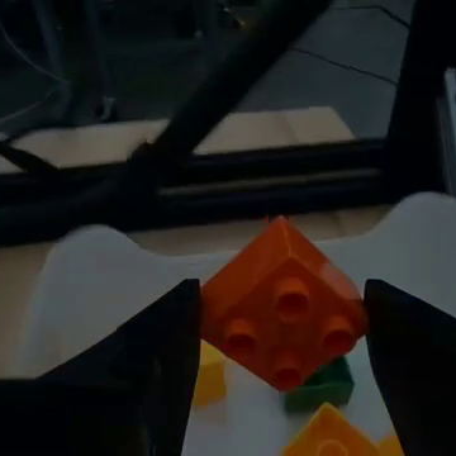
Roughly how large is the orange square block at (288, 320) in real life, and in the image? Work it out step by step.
Physical size ~ 3.5 cm
Edges: (230, 262), (330, 362)
Size in pixels = sqrt((330 - 230)**2 + (362 - 262)**2) = 141 px
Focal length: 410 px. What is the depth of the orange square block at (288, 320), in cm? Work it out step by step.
Depth = focal length * physical size / size in pixels = 410 * 3.5 / 141 = 10.2 cm
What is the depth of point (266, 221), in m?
0.316
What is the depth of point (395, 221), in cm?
20.7
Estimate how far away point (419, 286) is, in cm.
21.3
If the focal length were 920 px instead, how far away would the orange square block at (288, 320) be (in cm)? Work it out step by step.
Depth = focal length * physical size / size in pixels = 920 * 3.5 / 141 = 22.8 cm
